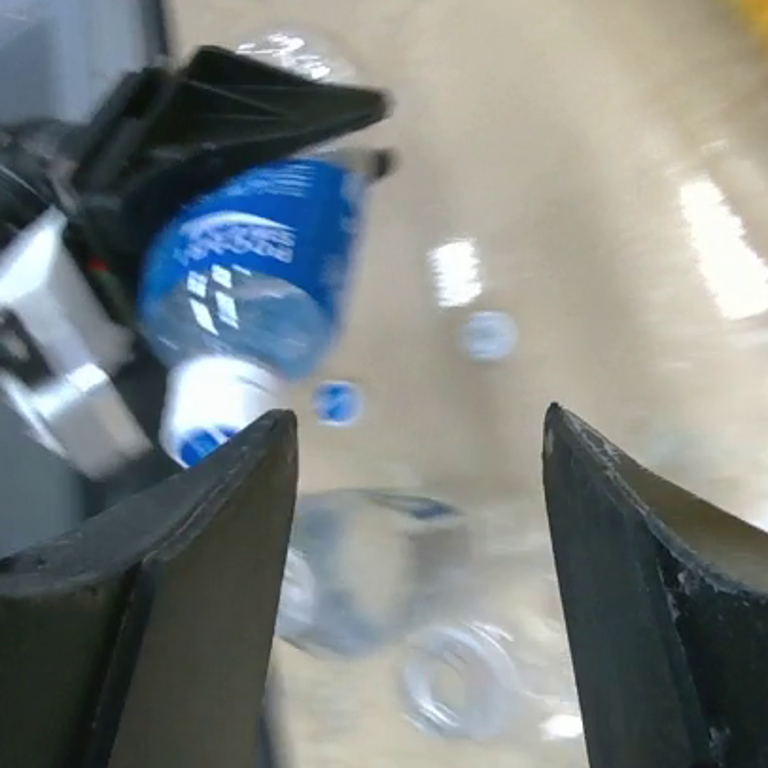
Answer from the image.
In image terms, the vertical direction the blue-labelled bottle must move to reach the cap at (216, 394) is down.
Horizontal centring requires the cap at (216, 394) to move toward the right.
In the image, the sideways direction away from the blue-labelled bottle for the gripper is right.
